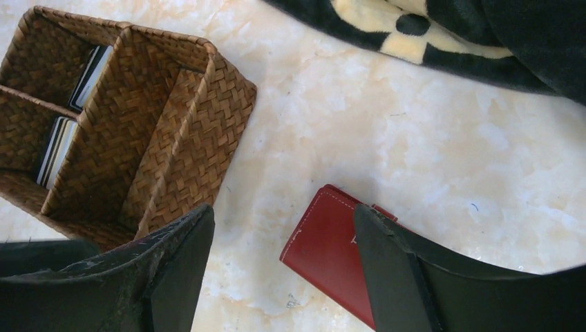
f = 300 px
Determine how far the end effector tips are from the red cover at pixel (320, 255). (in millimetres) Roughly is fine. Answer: about 99 millimeters
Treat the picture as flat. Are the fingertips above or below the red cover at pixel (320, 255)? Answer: above
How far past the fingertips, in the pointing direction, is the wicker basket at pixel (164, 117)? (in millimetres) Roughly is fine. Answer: about 178 millimeters
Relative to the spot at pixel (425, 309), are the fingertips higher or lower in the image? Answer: higher
